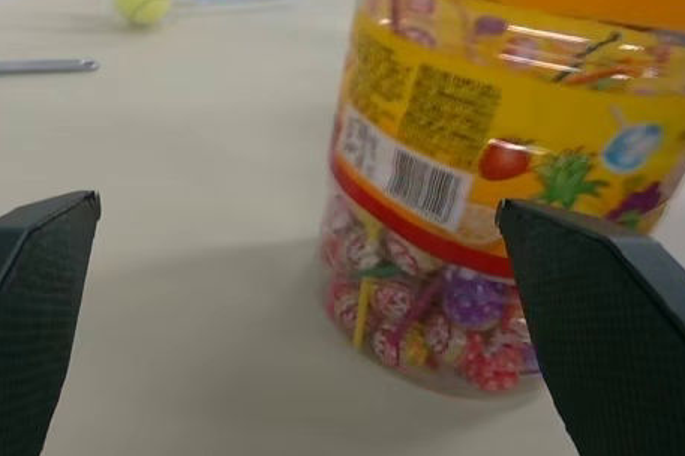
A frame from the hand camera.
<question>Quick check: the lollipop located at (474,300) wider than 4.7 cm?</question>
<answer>no</answer>
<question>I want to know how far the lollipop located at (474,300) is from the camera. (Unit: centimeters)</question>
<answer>20.2 cm</answer>
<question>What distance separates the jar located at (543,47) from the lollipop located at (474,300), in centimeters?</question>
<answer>8.9 cm</answer>
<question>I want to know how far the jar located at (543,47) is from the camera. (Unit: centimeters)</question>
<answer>16.0 cm</answer>
